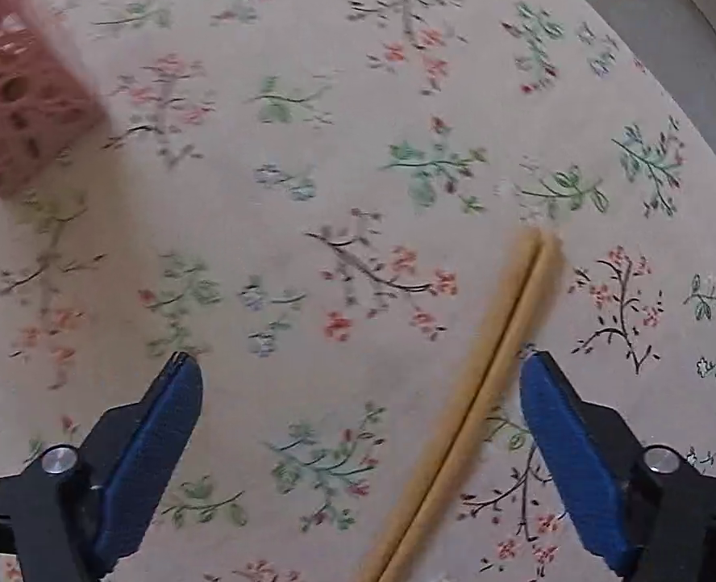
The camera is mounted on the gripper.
1. Does the point at <67, 409> sit beyond the 12 cm mark from the camera? Return JSON.
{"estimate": true}
2. Does the point at <244, 551> sit beyond the 30 cm mark from the camera? Return JSON.
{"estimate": false}
3. Does the point at <635, 67> sit beyond the 35 cm mark from the camera? Return JSON.
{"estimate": false}
